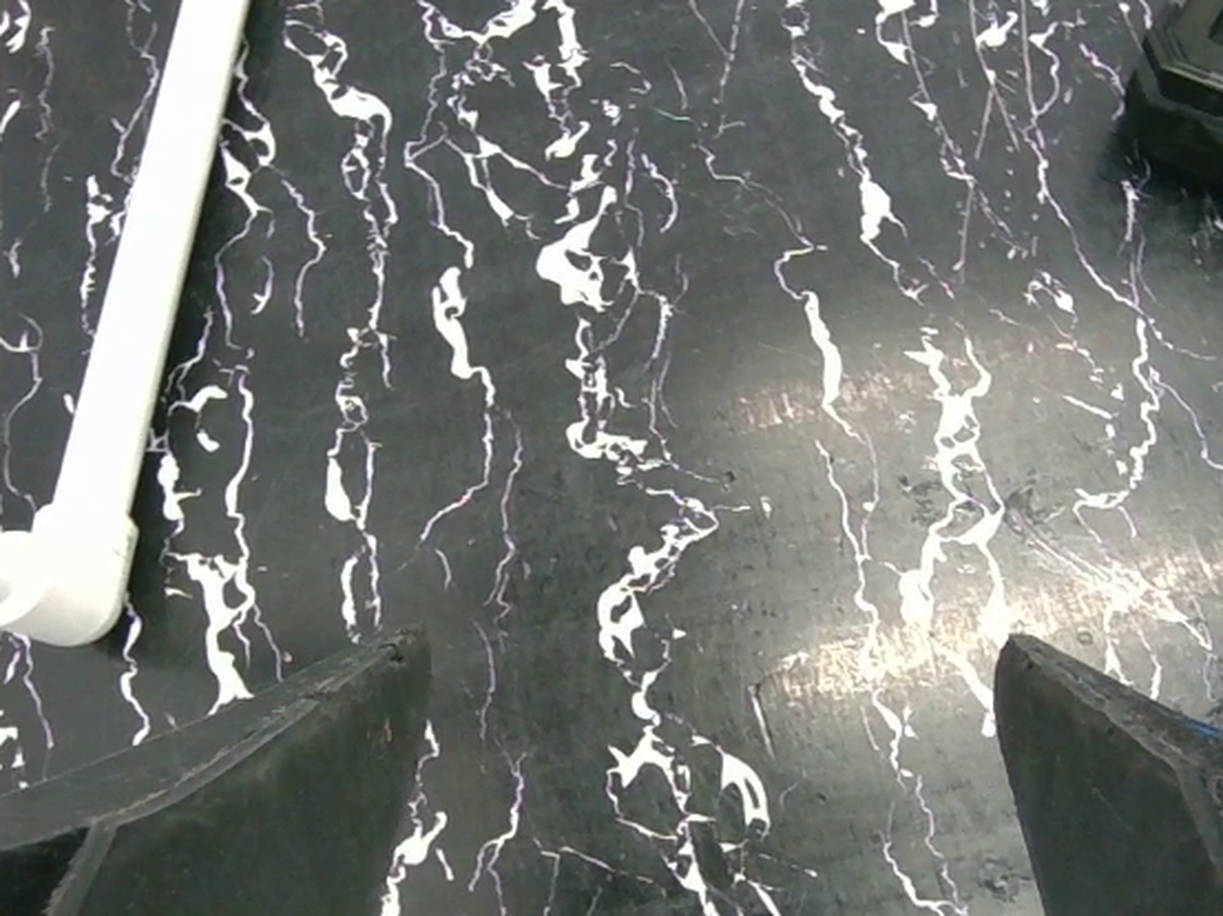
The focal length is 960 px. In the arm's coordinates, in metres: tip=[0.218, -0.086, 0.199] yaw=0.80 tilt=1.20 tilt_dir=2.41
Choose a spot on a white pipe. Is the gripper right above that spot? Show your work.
White pipe: at (47, 576)
Spot straight below the gripper: (771, 767)
Gap right in the picture ≈ -0.247 m
Gap up in the picture ≈ 0.060 m
Picture right, in the arm's axes = (cos(yaw), sin(yaw)) = (cos(0.80), sin(0.80)) = (0.697, 0.717)
Picture up, in the arm's axes = (-sin(yaw), cos(yaw)) = (-0.717, 0.697)
Move = gap right × picture right + gap up × picture up = -0.247 × (0.697, 0.717) + 0.060 × (-0.717, 0.697) = (-0.215, -0.135) m
Target = tip + move = (0.218, -0.086) + (-0.215, -0.135) = (0.003, -0.221) m
Length of the move = √((-0.215)² + (-0.135)²) = 0.254 m
Lined up (within 0.02 m)? 0.254 ≥ 0.02, so no
